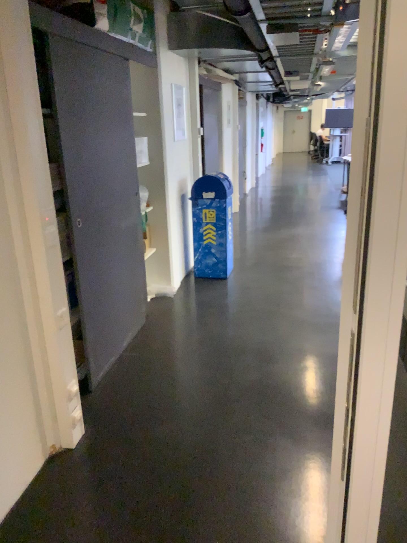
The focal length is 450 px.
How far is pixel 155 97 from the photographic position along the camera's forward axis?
3.91m

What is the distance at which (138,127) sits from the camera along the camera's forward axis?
3.82 meters

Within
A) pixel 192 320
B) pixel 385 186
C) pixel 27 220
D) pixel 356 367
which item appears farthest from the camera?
pixel 192 320

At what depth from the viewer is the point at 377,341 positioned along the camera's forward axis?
76cm

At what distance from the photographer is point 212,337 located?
11.4ft

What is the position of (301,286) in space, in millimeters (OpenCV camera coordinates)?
(966, 204, 4457)

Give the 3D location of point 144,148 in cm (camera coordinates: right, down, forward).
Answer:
(-51, -101, 394)

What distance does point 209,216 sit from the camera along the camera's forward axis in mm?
4605

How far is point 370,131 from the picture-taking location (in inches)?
26.9

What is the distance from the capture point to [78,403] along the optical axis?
2.35 metres

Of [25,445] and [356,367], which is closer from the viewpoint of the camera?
[356,367]

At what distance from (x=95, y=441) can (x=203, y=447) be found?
56 centimetres

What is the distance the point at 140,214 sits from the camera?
3.79 m

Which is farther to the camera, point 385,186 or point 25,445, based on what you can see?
point 25,445

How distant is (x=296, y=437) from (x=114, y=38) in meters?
2.50

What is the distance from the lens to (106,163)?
9.54 ft

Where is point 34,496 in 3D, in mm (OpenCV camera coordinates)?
(-751, 1026, 2021)

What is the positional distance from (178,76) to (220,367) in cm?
289

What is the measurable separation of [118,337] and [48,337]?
1097mm

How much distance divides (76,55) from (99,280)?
1.30 m

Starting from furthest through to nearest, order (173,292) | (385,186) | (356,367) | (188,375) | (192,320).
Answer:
(173,292) > (192,320) > (188,375) > (356,367) > (385,186)

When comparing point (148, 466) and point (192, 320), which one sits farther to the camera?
point (192, 320)

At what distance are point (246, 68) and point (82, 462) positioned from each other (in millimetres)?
4163
